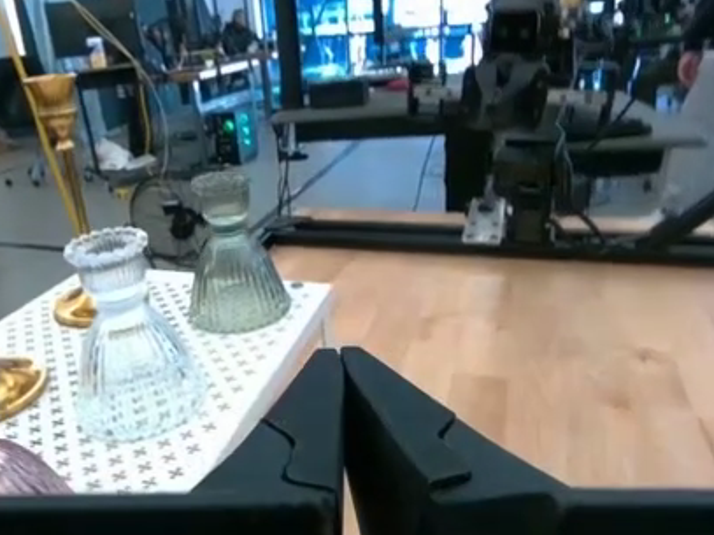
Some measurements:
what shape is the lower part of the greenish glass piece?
a flared cone, wider at the bottom
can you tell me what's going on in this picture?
a black gripper is pointing over a wooden tabletop next to a white patterned stand with glass and gold pieces on it, with a cluttered workspace in the background.
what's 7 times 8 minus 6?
it's 50
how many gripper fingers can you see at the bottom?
there are two gripper fingers.
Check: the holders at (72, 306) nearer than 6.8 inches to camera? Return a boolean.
False
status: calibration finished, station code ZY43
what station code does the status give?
the station code is ZY43.
